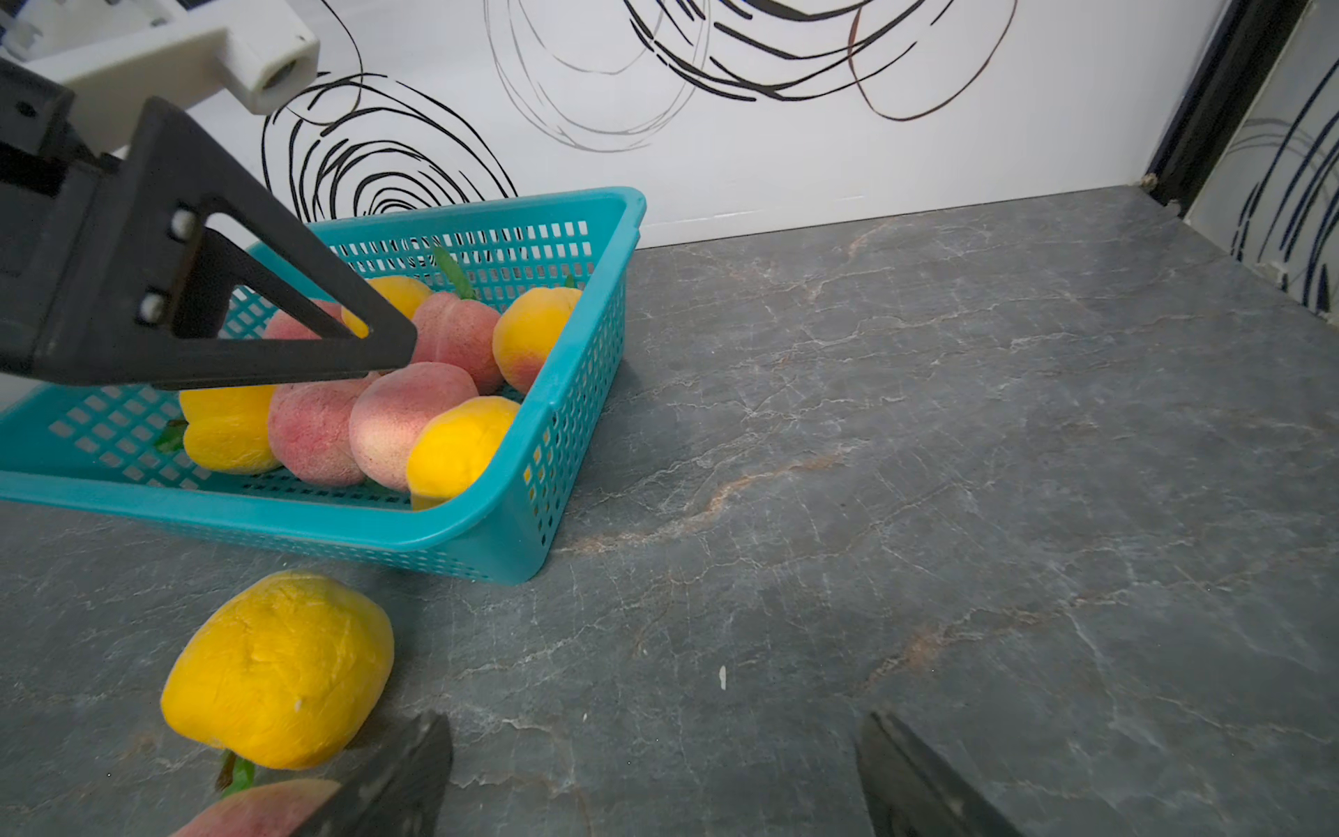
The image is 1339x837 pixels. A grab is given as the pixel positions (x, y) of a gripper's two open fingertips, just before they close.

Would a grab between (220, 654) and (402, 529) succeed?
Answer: No

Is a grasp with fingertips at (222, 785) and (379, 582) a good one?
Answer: Yes

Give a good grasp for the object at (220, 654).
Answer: [[209, 798], [357, 564]]

